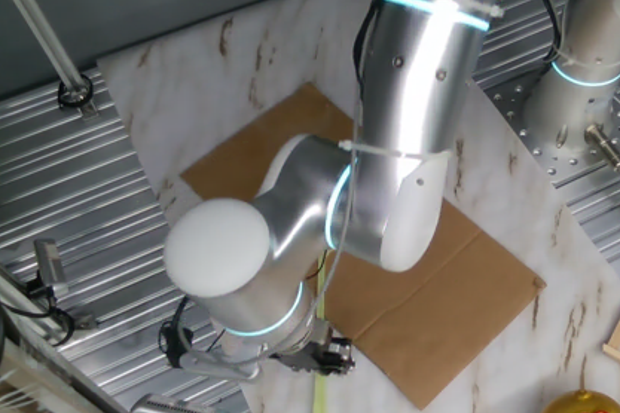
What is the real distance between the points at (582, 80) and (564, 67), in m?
0.04
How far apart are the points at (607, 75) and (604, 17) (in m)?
0.12
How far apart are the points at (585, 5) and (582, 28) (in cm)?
3.7
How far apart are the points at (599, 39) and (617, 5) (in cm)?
7.0
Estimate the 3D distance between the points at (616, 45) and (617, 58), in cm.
3.4
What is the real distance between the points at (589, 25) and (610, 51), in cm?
5.6
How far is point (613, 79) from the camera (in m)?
1.08
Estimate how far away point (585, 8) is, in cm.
97.3
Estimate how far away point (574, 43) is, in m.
1.02
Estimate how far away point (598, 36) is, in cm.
99.0
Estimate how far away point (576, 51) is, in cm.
103.0
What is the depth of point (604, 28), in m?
0.98
